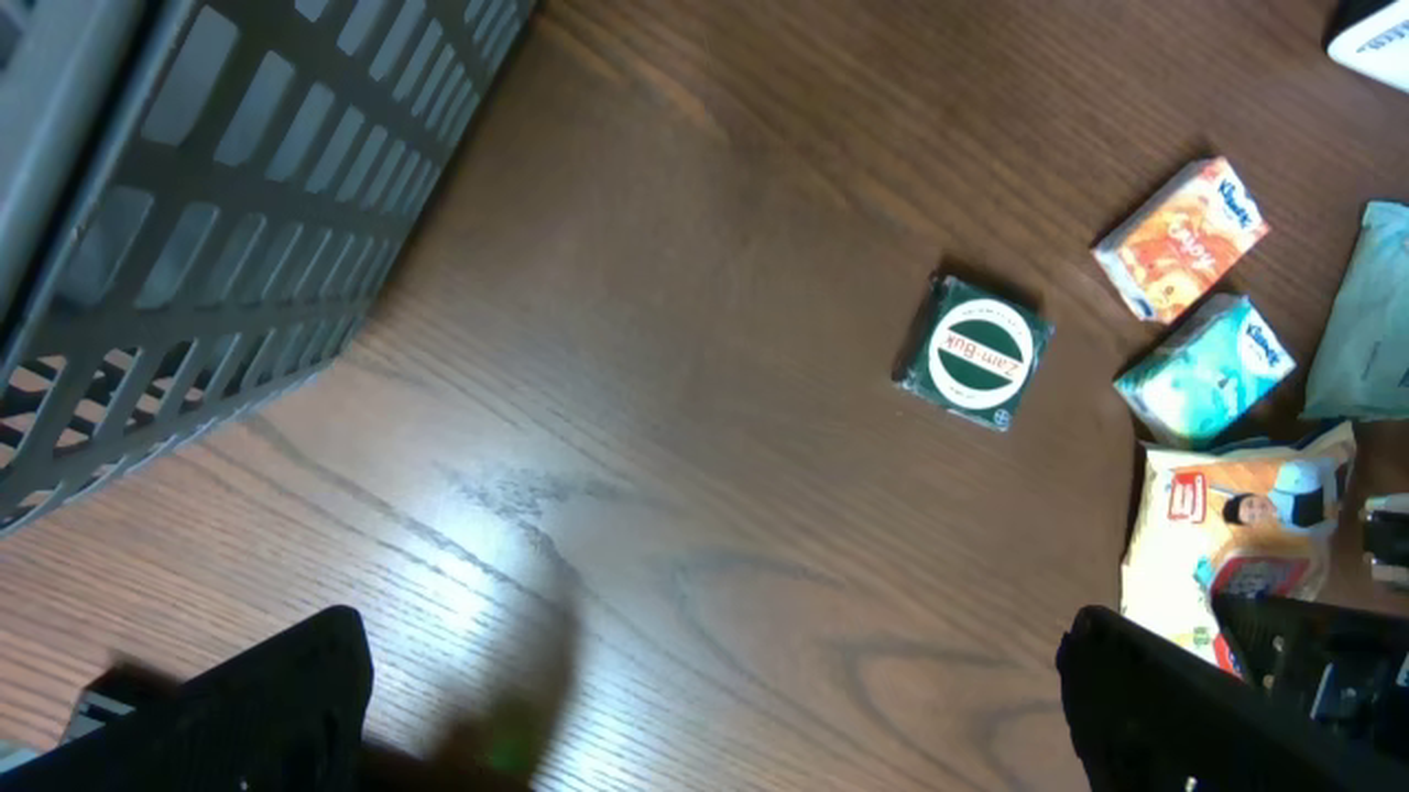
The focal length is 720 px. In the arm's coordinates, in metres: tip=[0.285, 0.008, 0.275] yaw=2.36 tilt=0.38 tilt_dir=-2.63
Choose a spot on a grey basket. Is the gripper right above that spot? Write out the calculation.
Grey basket: pixel (296, 106)
Where the gripper would land: (647, 412)
Offset right in the image ≈ -0.092 m
Offset up in the image ≈ 0.097 m
Image right, in the arm's axes = (cos(yaw), sin(yaw)) = (cos(2.36), sin(2.36)) = (-0.710, 0.704)
Image up, in the arm's axes = (-sin(yaw), cos(yaw)) = (-0.704, -0.710)
Move = offset right × image right + offset up × image up = -0.092 × (-0.710, 0.704) + 0.097 × (-0.704, -0.710) = (-0.003, -0.134) m
Goal = tip + move = (0.285, 0.008) + (-0.003, -0.134) = (0.282, -0.126) m
Distance to move = √((-0.003)² + (-0.134)²) = 0.134 m
Lined up (within 0.02 m)? 0.134 ≥ 0.02, so no
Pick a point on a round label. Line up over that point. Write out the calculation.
Round label: pixel (980, 342)
Where the gripper would land: (647, 412)
Offset right in the image ≈ 0.167 m
Offset up in the image ≈ 0.039 m
Image right, in the arm's axes = (cos(yaw), sin(yaw)) = (cos(2.36), sin(2.36)) = (-0.710, 0.704)
Image up, in the arm's axes = (-sin(yaw), cos(yaw)) = (-0.704, -0.710)
Move = offset right × image right + offset up × image up = 0.167 × (-0.710, 0.704) + 0.039 × (-0.704, -0.710) = (-0.146, 0.090) m
Goal = tip + move = (0.285, 0.008) + (-0.146, 0.090) = (0.139, 0.098) m
Distance to move = √((-0.146)² + 0.090²) = 0.172 m
Lined up already (within 0.02 m)? 0.172 ≥ 0.02, so no
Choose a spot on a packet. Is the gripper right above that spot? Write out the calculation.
Packet: pixel (1240, 507)
Where the gripper would land: (647, 412)
Offset right in the image ≈ 0.324 m
Offset up in the image ≈ -0.050 m
Image right, in the arm's axes = (cos(yaw), sin(yaw)) = (cos(2.36), sin(2.36)) = (-0.710, 0.704)
Image up, in the arm's axes = (-sin(yaw), cos(yaw)) = (-0.704, -0.710)
Move = offset right × image right + offset up × image up = 0.324 × (-0.710, 0.704) + (-0.050) × (-0.704, -0.710) = (-0.195, 0.264) m
Goal = tip + move = (0.285, 0.008) + (-0.195, 0.264) = (0.090, 0.272) m
Distance to move = √((-0.195)² + 0.264²) = 0.328 m
Lined up (within 0.02 m)? 0.328 ≥ 0.02, so no
